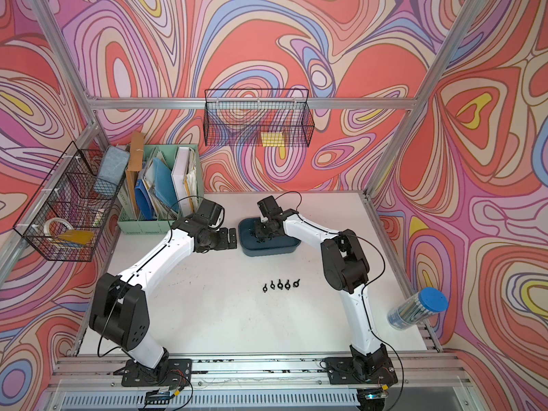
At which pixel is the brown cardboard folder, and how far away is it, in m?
(136, 155), 0.899 m
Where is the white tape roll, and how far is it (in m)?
(70, 227), 0.747 m
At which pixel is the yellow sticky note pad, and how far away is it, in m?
(270, 142), 0.845 m
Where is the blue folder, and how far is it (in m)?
(165, 191), 0.970 m
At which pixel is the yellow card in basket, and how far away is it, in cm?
(81, 237), 68.8 cm
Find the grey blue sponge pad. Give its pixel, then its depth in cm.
(116, 160), 82.2 cm
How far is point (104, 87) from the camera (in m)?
0.879
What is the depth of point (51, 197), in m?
0.701
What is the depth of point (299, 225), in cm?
71.2
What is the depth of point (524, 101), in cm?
58.3
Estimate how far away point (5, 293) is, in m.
0.620
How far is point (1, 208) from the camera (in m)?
0.595
